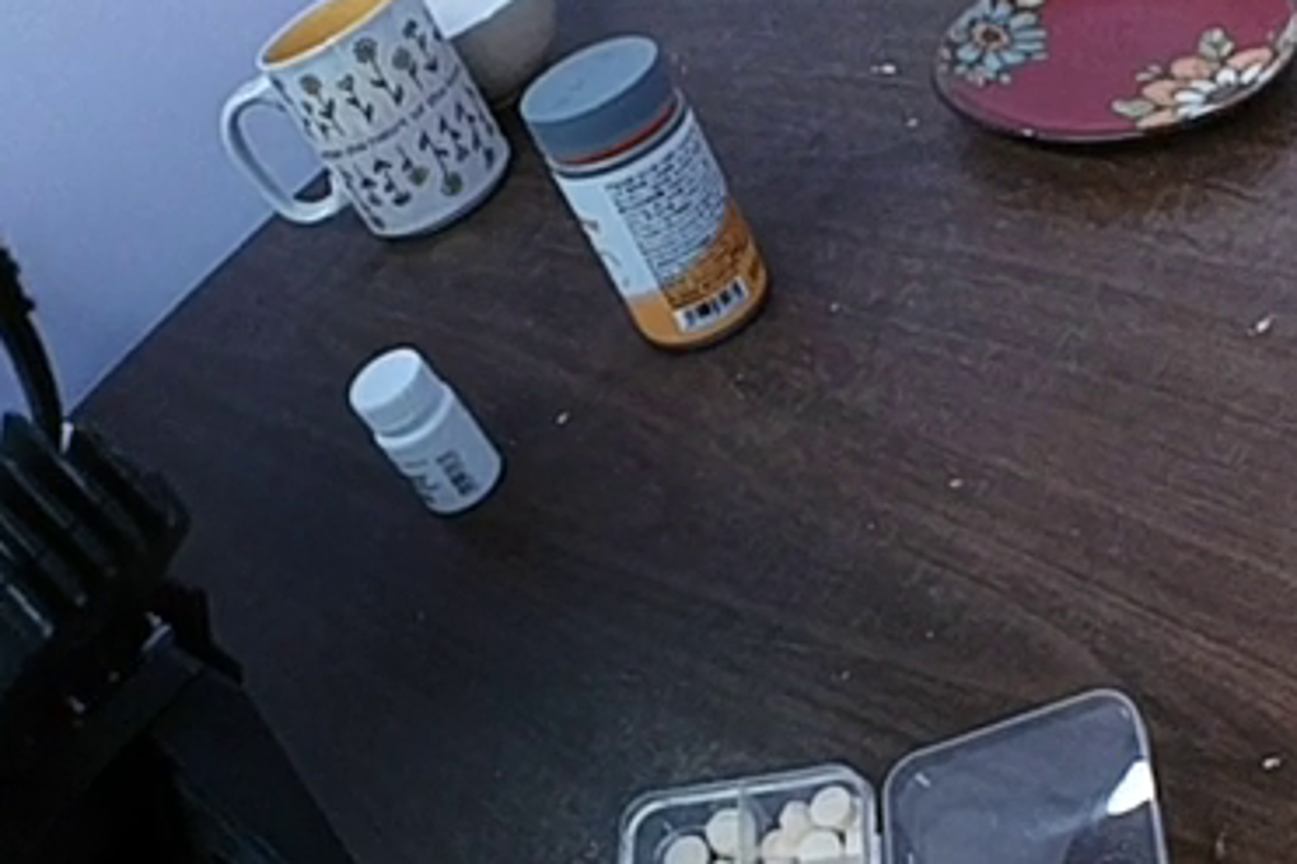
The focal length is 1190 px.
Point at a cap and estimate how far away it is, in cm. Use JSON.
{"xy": [610, 85], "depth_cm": 36.6}
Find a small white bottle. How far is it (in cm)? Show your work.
Location: (421, 425)
Endpoints: (370, 362), (481, 498)
Span in the image = √((481 − 370)² + (498 − 362)²) = 176 px
Physical span ≈ 6.4 cm
Depth = focal length × physical span ÷ span in the image = 1190 × 6.4 ÷ 176 = 43.3 cm
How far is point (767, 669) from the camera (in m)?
0.333
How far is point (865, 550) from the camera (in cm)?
34.5
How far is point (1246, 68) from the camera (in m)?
0.397
